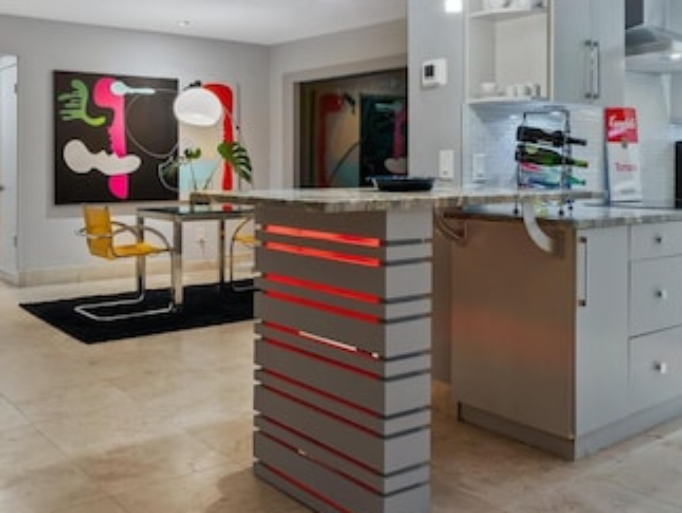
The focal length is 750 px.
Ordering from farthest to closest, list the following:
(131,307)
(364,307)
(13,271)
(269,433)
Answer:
(13,271) → (131,307) → (269,433) → (364,307)

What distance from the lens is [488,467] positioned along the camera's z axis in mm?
2861

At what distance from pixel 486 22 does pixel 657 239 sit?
4.12 ft

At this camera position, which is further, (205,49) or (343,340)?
(205,49)

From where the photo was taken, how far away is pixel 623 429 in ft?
10.2

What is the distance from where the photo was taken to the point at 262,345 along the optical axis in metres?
2.75

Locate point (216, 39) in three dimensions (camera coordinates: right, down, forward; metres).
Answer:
(-1.36, -2.39, 8.13)

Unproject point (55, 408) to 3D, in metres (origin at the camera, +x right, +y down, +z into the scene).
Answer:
(-1.30, 0.68, 3.66)

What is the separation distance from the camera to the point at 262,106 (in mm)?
8596

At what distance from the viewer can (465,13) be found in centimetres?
335

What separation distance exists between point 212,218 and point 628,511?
13.0 ft

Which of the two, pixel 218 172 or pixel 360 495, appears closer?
pixel 360 495

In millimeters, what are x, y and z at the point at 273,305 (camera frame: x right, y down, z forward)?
(-231, 162, 2680)

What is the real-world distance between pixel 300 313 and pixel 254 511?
0.65 m

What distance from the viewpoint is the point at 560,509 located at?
2.51 meters

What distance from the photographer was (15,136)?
710 centimetres

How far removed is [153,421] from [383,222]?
177 cm

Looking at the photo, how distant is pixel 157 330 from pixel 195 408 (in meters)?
1.75

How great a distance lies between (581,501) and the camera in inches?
101

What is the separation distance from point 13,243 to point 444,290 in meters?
5.09

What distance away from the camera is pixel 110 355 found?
15.1ft

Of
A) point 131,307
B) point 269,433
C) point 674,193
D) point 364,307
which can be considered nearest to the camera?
point 364,307

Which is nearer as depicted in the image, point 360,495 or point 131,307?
point 360,495
